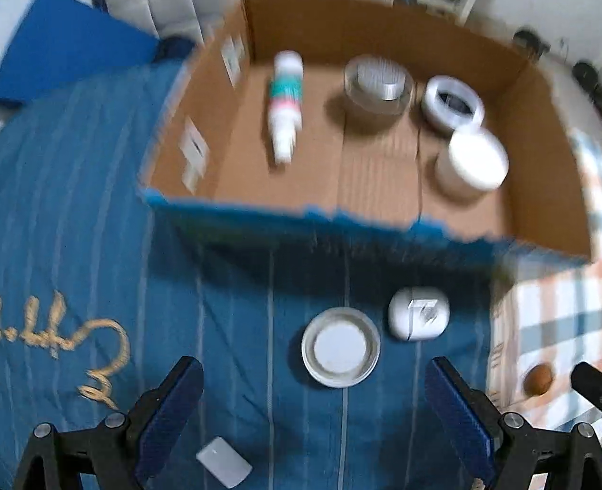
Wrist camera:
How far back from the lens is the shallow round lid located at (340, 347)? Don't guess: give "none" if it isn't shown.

23.1 cm.

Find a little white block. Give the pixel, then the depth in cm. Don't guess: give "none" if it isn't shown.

(223, 462), 20.1 cm

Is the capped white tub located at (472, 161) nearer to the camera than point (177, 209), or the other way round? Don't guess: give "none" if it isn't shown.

Point (177, 209) is in front.

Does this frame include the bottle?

Yes

